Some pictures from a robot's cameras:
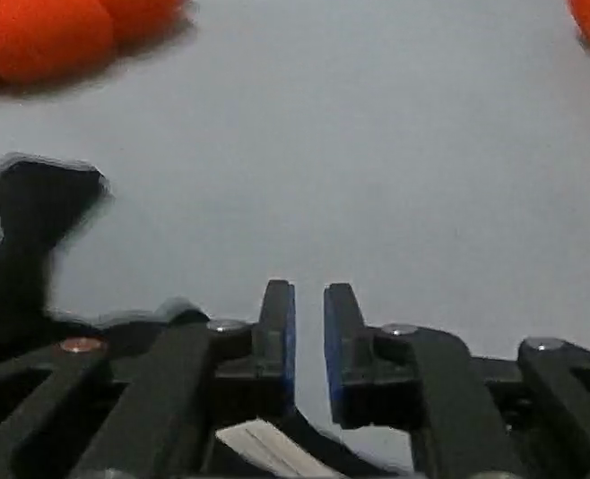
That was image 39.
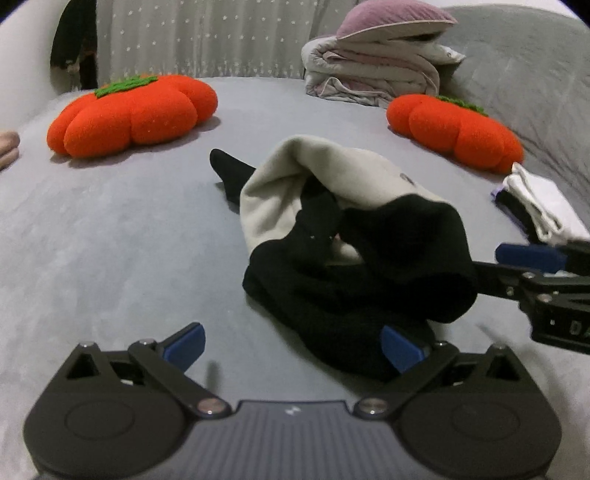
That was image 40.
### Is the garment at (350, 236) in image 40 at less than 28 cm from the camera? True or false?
true

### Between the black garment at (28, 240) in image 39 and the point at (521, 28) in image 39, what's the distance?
around 52.0 cm

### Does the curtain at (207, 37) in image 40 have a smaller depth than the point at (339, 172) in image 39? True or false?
false

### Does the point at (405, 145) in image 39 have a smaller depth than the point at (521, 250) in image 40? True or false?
false

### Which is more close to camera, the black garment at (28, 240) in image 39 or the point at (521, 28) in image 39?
the black garment at (28, 240) in image 39

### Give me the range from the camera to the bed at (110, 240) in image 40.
around 23.5 cm

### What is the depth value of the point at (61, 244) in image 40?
around 22.1 cm

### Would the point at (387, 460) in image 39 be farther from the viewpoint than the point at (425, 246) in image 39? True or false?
false

